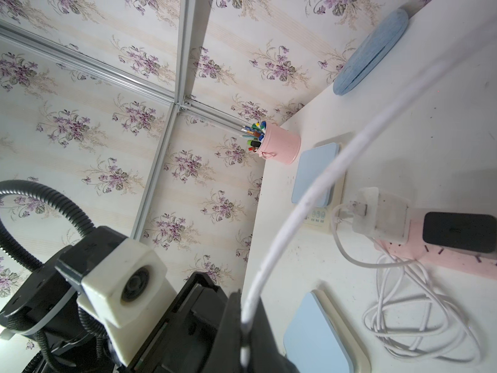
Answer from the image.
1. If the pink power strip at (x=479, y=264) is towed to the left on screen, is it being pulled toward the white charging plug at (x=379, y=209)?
Yes
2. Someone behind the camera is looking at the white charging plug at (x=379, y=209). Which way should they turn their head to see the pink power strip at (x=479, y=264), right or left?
Right
